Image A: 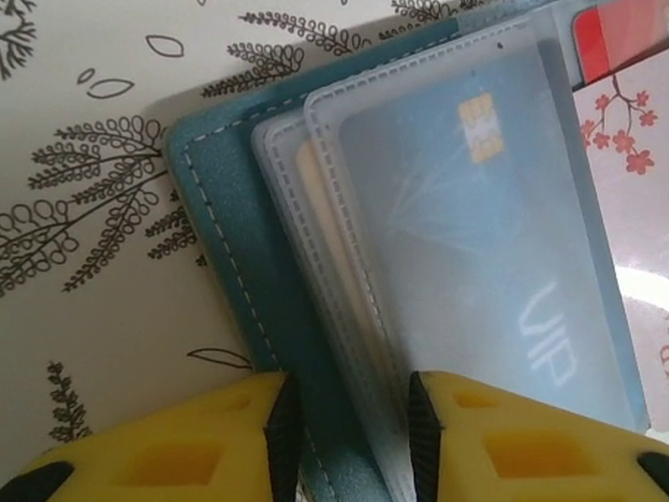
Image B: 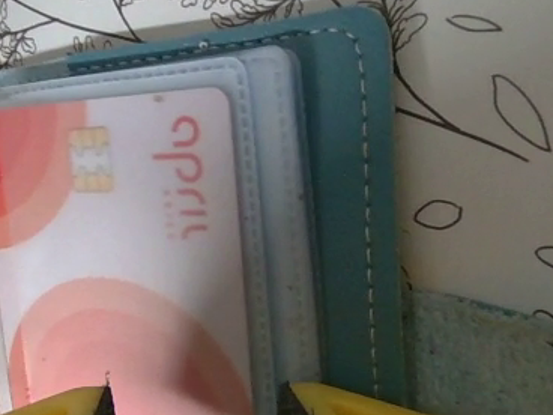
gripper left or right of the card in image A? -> left
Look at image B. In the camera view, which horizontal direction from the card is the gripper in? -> right
